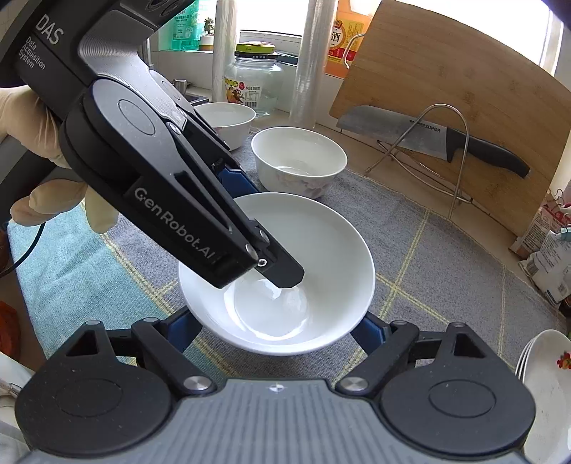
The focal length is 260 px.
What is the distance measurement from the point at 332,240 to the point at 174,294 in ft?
0.446

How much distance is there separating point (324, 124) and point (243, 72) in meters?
0.190

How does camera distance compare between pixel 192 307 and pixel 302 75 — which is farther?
pixel 302 75

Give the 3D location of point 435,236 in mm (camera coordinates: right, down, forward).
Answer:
(205, -10, 297)

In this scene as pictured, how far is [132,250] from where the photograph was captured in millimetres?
232

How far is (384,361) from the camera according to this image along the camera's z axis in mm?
65

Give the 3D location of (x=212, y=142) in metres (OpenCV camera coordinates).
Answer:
(-0.039, -0.064, 0.155)

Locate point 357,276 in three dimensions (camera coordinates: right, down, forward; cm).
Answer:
(4.4, 1.7, 13.8)

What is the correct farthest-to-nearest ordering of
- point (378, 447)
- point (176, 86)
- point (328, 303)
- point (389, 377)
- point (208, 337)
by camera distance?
point (176, 86) → point (208, 337) → point (328, 303) → point (389, 377) → point (378, 447)

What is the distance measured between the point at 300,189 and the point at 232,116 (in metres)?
0.211

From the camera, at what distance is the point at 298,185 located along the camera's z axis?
0.870 feet

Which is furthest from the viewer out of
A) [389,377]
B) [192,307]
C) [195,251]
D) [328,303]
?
[328,303]

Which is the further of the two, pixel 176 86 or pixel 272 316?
pixel 176 86

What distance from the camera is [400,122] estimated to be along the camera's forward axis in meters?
0.318

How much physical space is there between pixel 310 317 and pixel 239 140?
0.946 feet

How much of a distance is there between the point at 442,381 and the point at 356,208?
0.907 ft

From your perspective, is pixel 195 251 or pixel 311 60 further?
pixel 311 60

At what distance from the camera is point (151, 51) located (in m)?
0.655

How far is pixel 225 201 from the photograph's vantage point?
9.6cm

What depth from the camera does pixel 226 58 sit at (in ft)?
1.478

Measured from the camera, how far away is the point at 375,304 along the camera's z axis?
0.727 feet

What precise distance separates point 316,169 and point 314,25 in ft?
0.812

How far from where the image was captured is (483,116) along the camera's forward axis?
0.247 m
